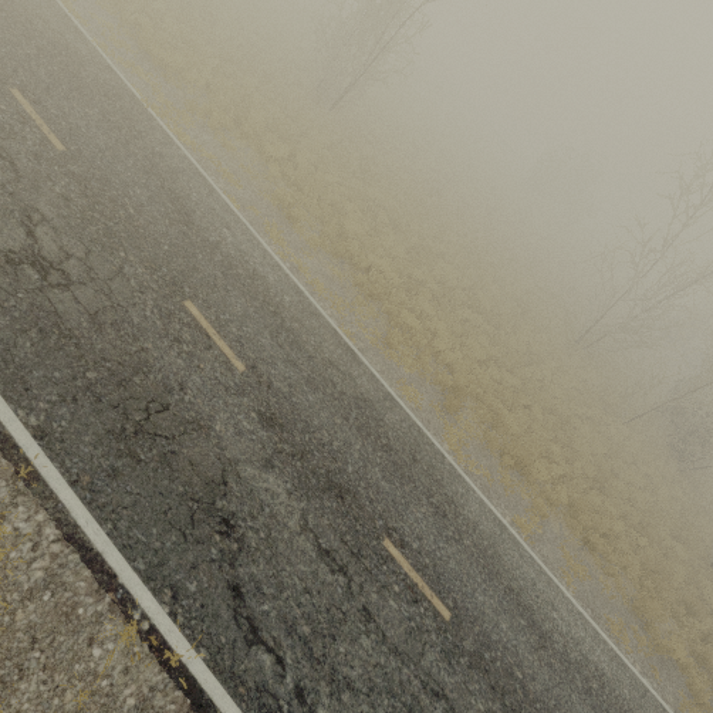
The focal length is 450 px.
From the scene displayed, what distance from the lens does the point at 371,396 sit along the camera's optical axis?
10875 mm

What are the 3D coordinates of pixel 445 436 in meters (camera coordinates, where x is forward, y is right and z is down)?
(12.23, 2.28, 2.06)

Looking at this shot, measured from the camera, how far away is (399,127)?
29.4 m

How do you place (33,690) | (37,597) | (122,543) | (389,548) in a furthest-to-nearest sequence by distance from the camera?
(389,548), (122,543), (37,597), (33,690)

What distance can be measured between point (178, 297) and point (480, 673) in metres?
8.66

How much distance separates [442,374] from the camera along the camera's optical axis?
1371 cm

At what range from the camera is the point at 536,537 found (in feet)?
40.9

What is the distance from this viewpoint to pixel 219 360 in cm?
833

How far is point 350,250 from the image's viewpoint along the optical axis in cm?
1431

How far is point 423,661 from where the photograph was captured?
7715 mm

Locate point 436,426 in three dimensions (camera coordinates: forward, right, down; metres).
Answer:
(12.39, 2.09, 1.83)

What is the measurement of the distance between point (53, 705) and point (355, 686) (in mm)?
3897

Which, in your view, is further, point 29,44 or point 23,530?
point 29,44

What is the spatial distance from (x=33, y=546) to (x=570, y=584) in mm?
11908

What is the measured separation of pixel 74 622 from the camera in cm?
516

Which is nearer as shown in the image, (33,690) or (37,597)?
(33,690)

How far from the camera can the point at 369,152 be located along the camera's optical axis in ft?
70.0

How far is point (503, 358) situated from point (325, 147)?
38.0ft

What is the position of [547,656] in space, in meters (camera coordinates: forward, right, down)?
(9.74, 3.79, 6.00)

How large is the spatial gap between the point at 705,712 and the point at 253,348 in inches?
588

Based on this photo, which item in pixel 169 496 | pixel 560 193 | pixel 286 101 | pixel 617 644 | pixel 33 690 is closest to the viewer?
pixel 33 690

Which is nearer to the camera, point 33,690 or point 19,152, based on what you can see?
point 33,690

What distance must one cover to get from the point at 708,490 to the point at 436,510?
22455mm
